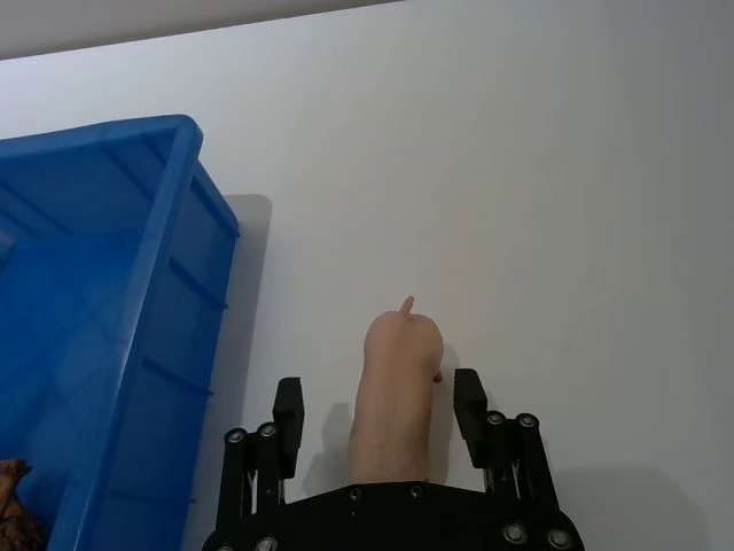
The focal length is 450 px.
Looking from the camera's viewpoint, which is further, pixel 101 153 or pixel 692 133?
pixel 692 133

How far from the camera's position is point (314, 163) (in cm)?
29.4

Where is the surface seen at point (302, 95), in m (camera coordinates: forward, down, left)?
(0.329, -0.132, 0.046)

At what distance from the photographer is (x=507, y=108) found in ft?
0.95

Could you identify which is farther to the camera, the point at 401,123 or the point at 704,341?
the point at 401,123

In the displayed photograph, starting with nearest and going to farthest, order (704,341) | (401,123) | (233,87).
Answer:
(704,341)
(401,123)
(233,87)

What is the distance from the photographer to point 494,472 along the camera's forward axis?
139 millimetres

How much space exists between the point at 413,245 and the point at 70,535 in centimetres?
19.1

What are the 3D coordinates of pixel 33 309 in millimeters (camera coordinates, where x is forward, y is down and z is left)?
(270, 20, 199)

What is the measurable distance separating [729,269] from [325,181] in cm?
22.0

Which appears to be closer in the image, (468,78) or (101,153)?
(101,153)

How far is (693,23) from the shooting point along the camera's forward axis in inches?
11.73

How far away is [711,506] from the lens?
0.17m

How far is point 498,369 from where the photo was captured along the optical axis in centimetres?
21.0

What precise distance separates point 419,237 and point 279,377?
0.11m

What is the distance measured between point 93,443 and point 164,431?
1.47 inches

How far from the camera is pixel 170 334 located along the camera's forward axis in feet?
0.64

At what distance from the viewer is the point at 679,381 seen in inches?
7.64

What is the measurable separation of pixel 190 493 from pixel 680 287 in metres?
0.25

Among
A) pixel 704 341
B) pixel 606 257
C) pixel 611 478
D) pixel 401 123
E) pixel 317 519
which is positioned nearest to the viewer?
pixel 317 519

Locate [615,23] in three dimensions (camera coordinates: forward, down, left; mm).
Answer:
(310, -175, -173)

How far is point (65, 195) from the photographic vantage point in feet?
0.84

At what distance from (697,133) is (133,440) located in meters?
0.33
